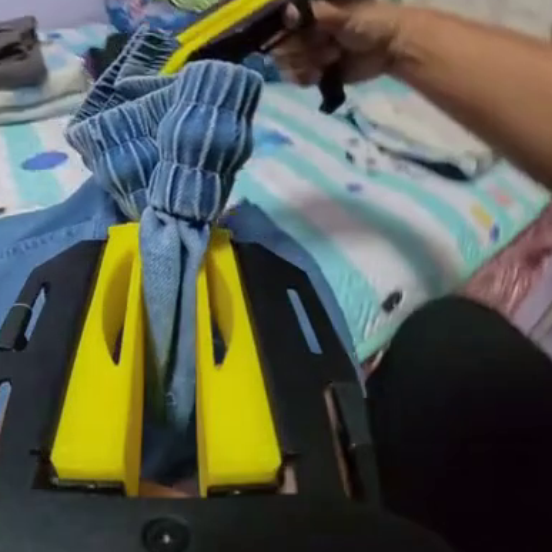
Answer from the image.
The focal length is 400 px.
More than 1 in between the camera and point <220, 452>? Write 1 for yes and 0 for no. 1
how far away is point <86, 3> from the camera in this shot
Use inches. 55.4
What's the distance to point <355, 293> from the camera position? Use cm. 52.2
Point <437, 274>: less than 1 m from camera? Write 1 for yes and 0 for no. 1
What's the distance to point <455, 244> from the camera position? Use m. 0.667
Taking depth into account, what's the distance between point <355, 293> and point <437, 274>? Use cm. 17.1
